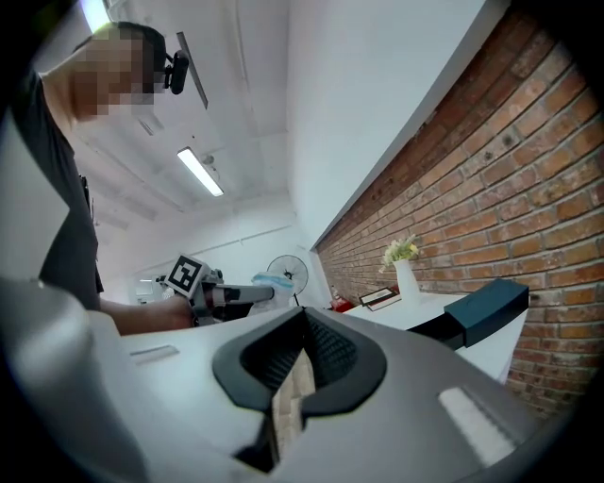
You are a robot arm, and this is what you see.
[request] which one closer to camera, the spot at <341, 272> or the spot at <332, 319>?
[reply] spot at <332, 319>
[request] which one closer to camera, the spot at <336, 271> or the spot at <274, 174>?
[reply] spot at <336, 271>
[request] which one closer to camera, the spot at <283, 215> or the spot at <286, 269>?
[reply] spot at <286, 269>
